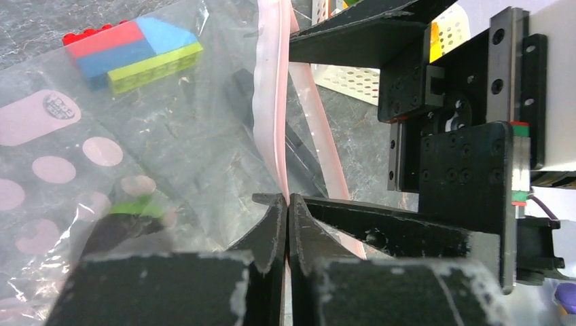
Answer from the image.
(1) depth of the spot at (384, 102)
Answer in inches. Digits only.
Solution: 7.4
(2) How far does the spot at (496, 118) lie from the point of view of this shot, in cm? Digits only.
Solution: 11.3
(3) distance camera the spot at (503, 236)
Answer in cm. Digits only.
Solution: 9.8
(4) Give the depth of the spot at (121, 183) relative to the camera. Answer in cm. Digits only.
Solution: 27.5
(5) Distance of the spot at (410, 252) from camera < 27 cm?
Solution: yes
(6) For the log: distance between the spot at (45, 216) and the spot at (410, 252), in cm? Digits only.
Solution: 28.2
